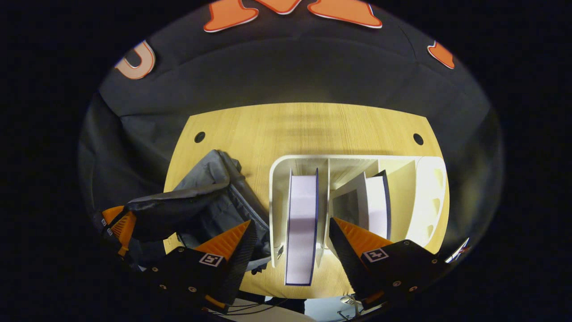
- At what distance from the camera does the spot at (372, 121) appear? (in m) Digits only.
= 0.416
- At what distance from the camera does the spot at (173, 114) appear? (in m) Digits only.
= 0.399
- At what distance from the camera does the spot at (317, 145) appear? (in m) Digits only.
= 0.410
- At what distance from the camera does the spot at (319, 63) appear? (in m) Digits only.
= 0.270
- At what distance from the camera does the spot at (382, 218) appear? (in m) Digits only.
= 0.120
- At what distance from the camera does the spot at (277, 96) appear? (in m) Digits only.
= 0.443
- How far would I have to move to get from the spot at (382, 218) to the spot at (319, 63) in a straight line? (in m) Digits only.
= 0.387
